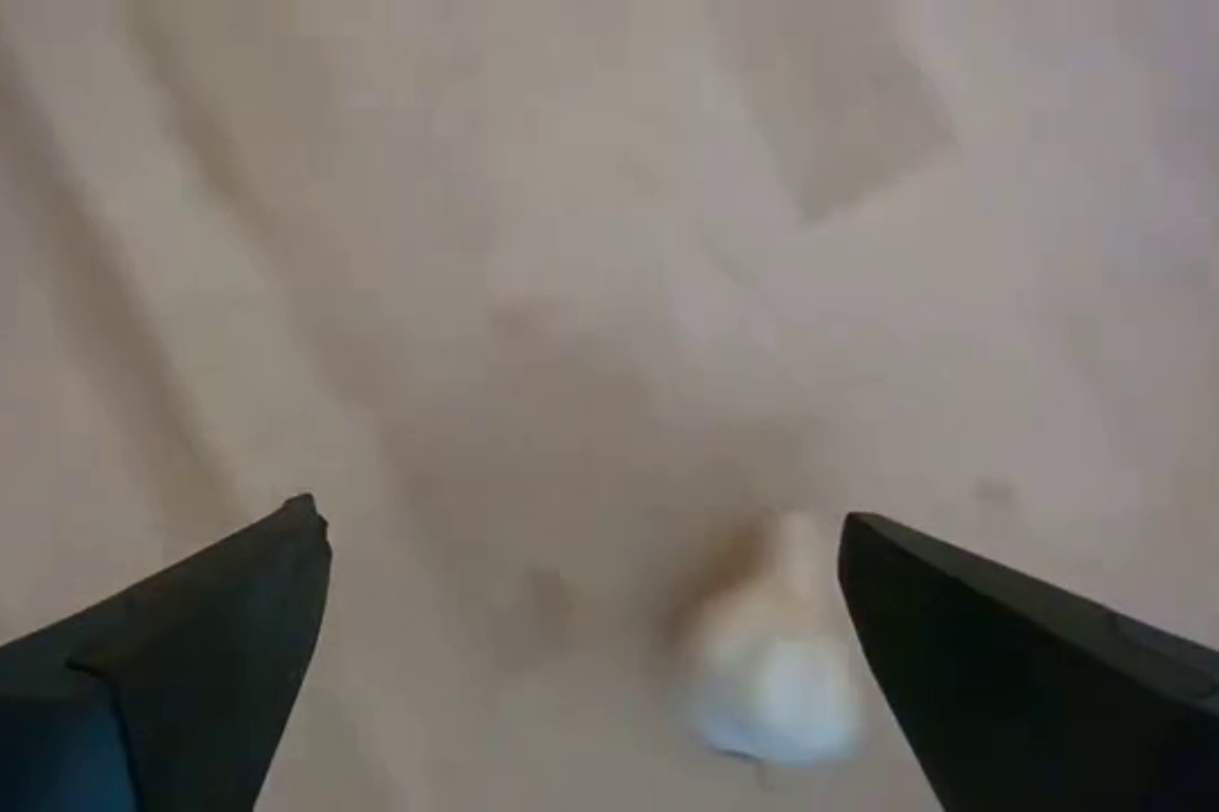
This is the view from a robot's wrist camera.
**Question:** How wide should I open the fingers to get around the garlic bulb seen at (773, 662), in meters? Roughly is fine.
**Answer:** 0.04 meters.

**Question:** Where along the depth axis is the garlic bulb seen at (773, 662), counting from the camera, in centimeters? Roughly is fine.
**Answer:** 18 centimeters.

